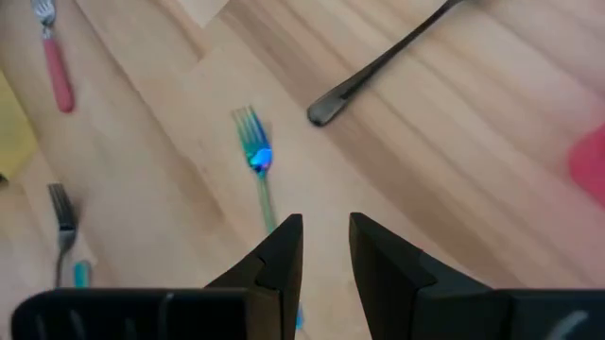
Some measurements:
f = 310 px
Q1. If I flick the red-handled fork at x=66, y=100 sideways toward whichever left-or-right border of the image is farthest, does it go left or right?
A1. Right

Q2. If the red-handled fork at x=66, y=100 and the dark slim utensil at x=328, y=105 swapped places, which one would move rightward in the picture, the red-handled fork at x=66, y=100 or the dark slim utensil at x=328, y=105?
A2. The red-handled fork

